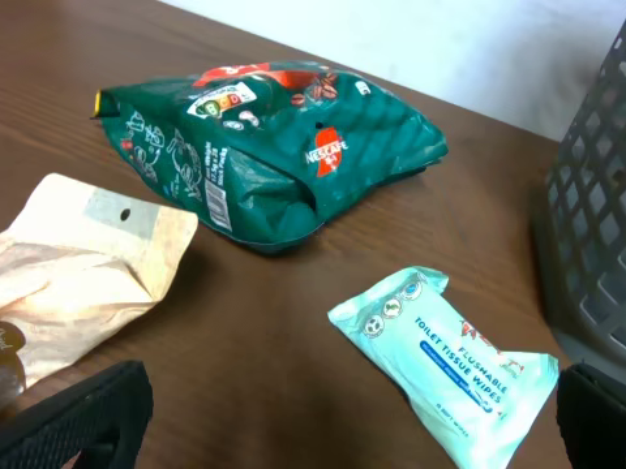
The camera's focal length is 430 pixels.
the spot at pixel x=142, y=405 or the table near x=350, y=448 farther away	the table near x=350, y=448
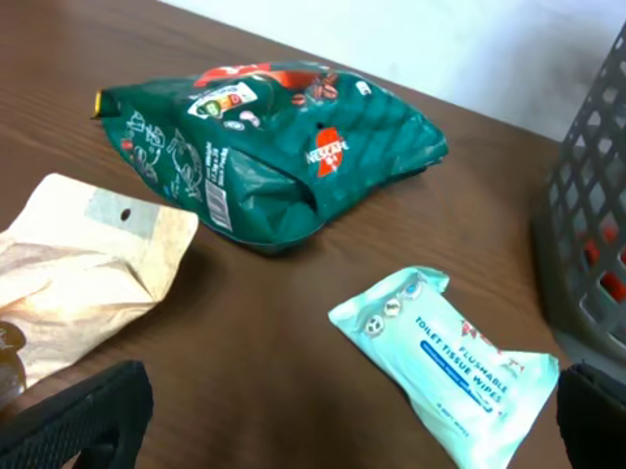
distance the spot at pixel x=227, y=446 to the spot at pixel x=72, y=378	8.6 cm
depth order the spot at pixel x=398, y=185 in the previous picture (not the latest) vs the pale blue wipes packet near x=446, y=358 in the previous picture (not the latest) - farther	the spot at pixel x=398, y=185 in the previous picture (not the latest)
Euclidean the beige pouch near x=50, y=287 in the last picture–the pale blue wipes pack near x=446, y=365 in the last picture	19.7 cm
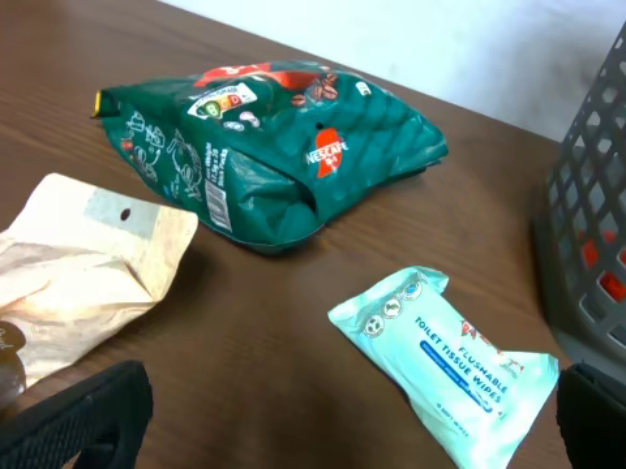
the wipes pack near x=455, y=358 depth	21.9 cm
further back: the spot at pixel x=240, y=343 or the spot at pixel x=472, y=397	the spot at pixel x=240, y=343
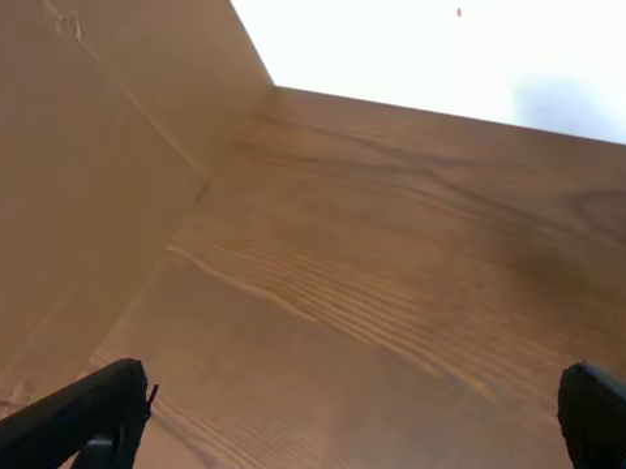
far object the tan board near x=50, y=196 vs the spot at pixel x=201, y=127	the spot at pixel x=201, y=127
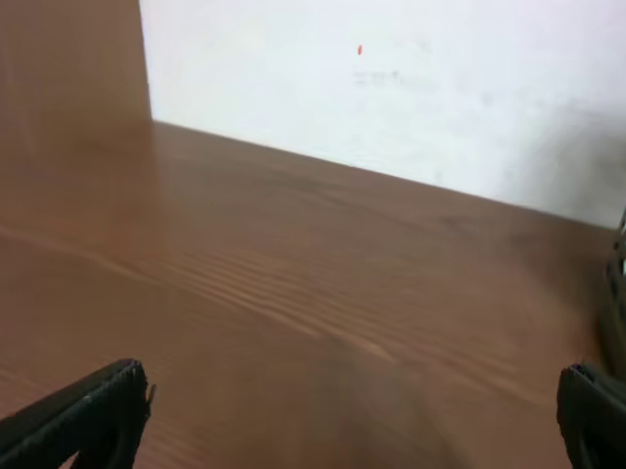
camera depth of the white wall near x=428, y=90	56.2 cm
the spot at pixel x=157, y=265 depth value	41.2 cm
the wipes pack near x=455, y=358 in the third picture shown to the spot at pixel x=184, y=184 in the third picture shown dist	21.0 cm
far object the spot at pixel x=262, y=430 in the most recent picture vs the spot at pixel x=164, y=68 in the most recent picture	the spot at pixel x=164, y=68 in the most recent picture
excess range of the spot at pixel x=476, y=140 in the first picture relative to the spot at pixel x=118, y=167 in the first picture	16.9 cm
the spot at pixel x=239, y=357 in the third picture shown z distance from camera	24.8 cm
